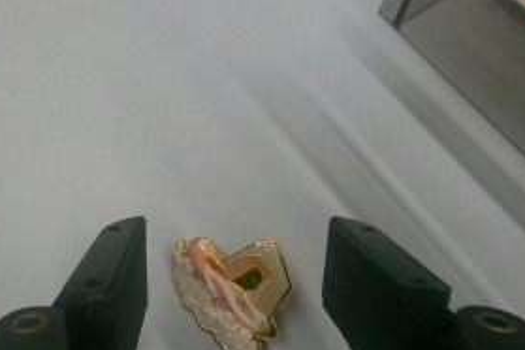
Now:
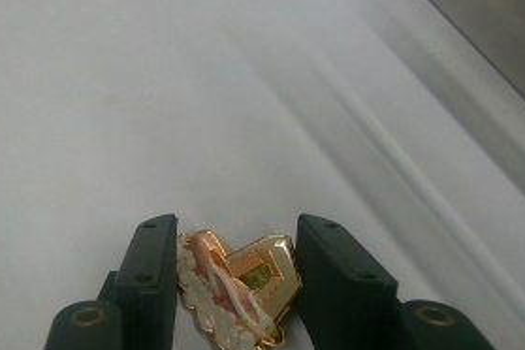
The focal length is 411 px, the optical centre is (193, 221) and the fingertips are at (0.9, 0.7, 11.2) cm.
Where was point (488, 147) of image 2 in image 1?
[464, 161]
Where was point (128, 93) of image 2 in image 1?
[136, 115]
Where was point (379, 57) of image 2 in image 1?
[362, 81]
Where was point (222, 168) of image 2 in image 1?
[219, 182]
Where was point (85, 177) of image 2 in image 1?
[96, 190]
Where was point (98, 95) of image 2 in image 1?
[109, 117]
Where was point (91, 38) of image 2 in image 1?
[104, 69]
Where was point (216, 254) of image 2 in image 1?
[212, 260]
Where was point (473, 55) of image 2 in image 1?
[442, 81]
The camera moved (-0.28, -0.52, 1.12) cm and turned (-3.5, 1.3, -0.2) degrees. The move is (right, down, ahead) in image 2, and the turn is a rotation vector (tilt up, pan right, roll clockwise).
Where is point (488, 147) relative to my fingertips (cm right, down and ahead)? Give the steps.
Same point in image 1: (464, 161)
Lens distortion: small
Corrected for the turn = (464, 161) rotated by (3.5, -1.3, 0.2) degrees = (454, 137)
Parallax in x = 454 − 488 = -34 px
Pixels from centre = 454 − 193 = 261 px
Depth = (focal length × move right − pixels from centre × move ahead) ÷ parallax = (411 × (-0.28) − 261 × 1.12) ÷ (-34) = (-115.08 − 292.32) ÷ (-34) = -407.4 ÷ (-34) = 12.0 cm
Right of the camera = (x − centre x) × depth ÷ focal length = (488 − 193) × 12.0 ÷ 411 = 8.6 cm
Down from the camera = (y − centre y) × depth ÷ focal length = (147 − 221) × 12.0 ÷ 411 = -2.2 cm
From the fingertips = (right, down, depth) − fingertips = (8.6, -2.2, 12.0) − (0.9, 0.7, 11.2) = (7.7, -2.9, 0.8) cm
Would the fingertips close on that exact spot? no
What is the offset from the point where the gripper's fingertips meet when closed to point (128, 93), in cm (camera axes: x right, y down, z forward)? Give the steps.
Same point in image 1: (136, 115)
Lens distortion: small
Corrected for the turn = (136, 115) rotated by (3.5, -1.3, 0.2) degrees = (126, 87)
Parallax in y = 87 − 93 = -6 px, too small to triangulate
Depth ≈ 12.5 cm
Right of the camera = (x − centre x) × depth ÷ focal length = (128 − 193) × 12.5 ÷ 411 = -2.0 cm
Down from the camera = (y − centre y) × depth ÷ focal length = (93 − 221) × 12.5 ÷ 411 = -3.9 cm
From the fingertips = (right, down, depth) − fingertips = (-2.0, -3.9, 12.5) − (0.9, 0.7, 11.2) = (-2.9, -4.6, 1.3) cm
Would the fingertips close on that exact spot? no
